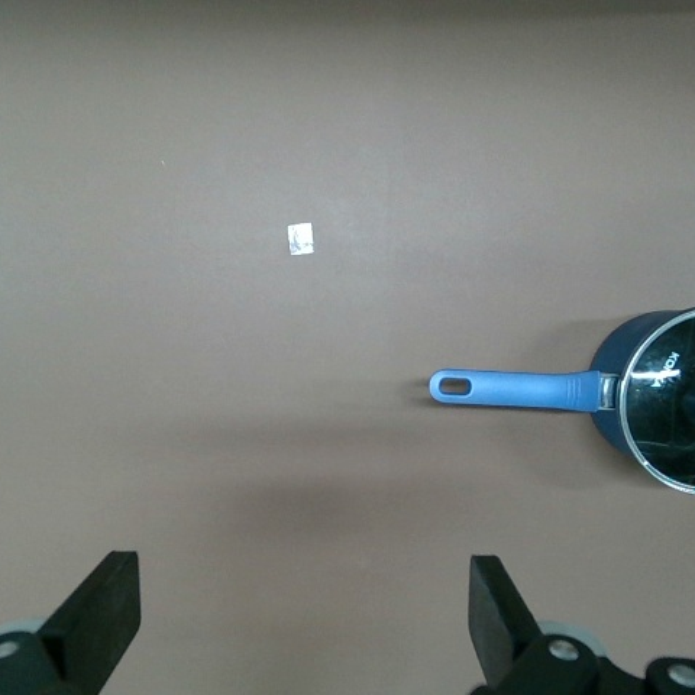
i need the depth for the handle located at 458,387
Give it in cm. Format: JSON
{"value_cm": 51.2}
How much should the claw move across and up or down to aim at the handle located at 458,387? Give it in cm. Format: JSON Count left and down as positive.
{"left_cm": -11.6, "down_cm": -0.1}
